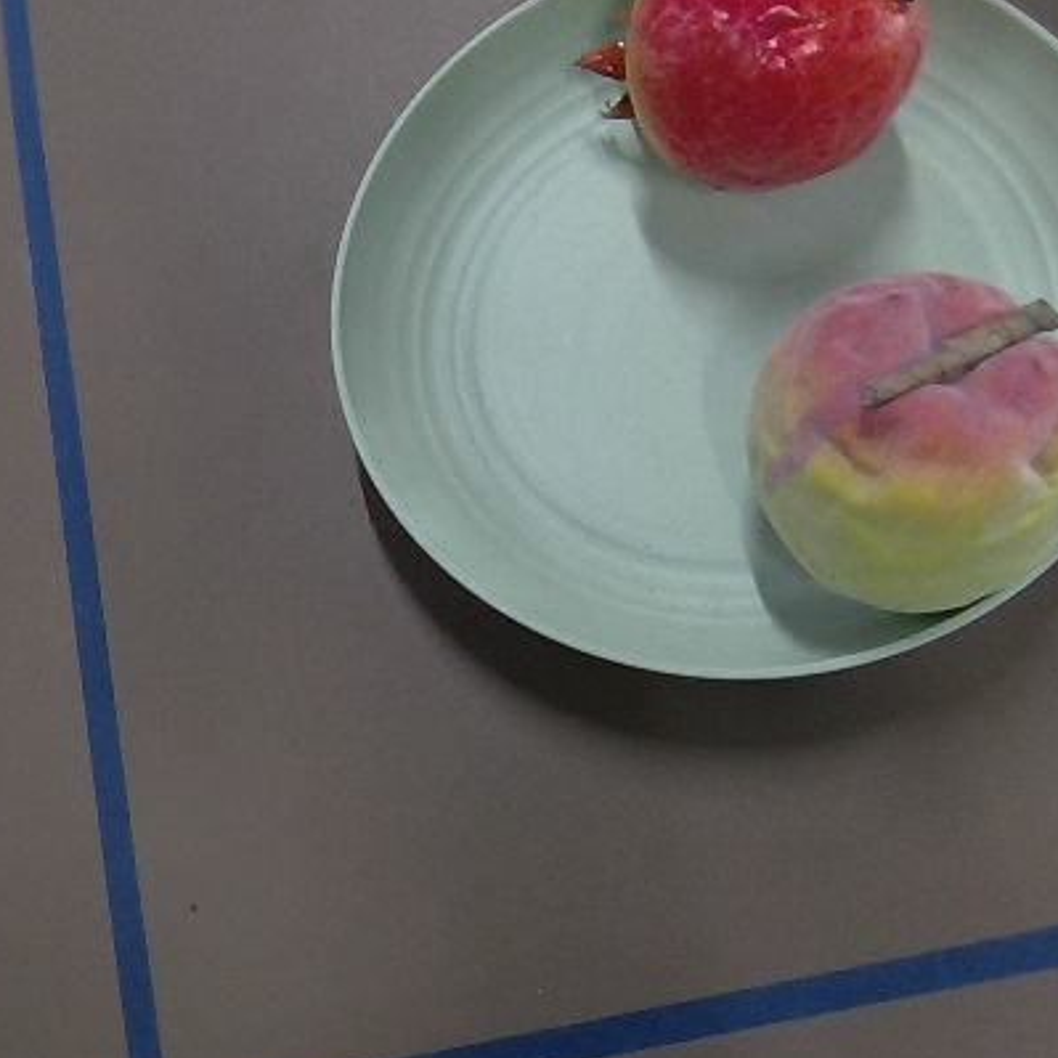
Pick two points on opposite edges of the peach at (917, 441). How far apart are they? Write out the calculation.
True size ≈ 8.1 cm
Opposite edges: (785, 332), (1051, 552)
Apparent size = √((1051 - 785)² + (552 - 332)²) = 345 px
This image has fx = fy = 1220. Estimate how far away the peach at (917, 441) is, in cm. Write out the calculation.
Depth = focal length × true size / apparent size = 1220 × 8.1 / 345 = 28.6 cm
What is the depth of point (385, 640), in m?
0.367
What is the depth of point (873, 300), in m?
0.294
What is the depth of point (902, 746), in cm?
33.3
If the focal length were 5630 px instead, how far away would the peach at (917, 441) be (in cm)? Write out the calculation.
Depth = focal length × true size / apparent size = 5630 × 8.1 / 345 = 132.2 cm
